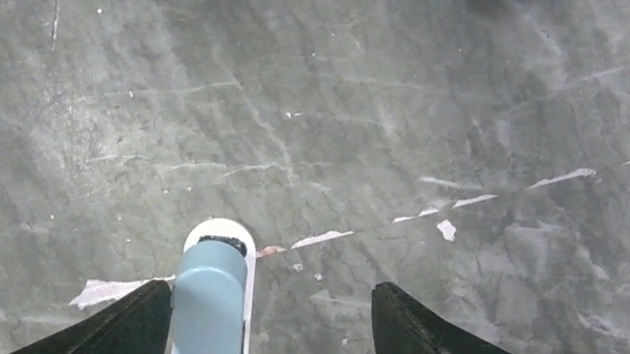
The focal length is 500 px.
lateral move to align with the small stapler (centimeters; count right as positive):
-1.8
